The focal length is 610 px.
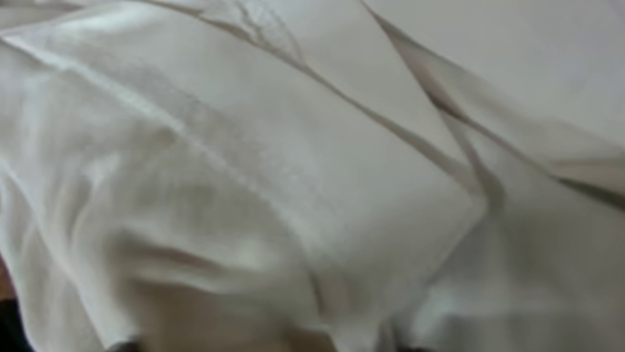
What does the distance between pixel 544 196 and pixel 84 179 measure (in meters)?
0.082

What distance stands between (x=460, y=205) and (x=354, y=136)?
0.021 m

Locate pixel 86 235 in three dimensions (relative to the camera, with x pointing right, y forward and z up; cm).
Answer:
(-4.1, 10.7, -1.1)

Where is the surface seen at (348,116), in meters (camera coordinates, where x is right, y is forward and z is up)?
(0.006, 0.104, 0.010)

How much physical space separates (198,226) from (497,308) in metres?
0.050

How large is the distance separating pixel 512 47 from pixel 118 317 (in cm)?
7.8

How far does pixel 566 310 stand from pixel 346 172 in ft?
0.127

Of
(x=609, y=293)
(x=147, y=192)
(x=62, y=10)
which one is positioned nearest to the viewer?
(x=609, y=293)

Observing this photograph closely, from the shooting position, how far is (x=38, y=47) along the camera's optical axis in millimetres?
132

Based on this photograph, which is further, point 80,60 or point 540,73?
point 80,60

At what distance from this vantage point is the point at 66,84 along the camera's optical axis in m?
0.126

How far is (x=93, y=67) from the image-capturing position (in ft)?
0.409

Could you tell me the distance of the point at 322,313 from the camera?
9.7cm

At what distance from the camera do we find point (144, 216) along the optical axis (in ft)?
0.348

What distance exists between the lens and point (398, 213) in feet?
0.322

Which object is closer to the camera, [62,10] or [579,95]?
[579,95]

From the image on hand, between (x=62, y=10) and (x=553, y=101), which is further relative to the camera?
(x=62, y=10)

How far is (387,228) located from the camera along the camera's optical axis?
9.8 cm

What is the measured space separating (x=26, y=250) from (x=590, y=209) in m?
0.103

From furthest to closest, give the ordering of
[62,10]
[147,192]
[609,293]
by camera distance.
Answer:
[62,10], [147,192], [609,293]

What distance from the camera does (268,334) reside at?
96 mm

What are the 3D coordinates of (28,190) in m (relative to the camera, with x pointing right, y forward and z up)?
(-0.059, 0.123, -0.003)

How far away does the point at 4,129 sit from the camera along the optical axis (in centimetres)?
13.1
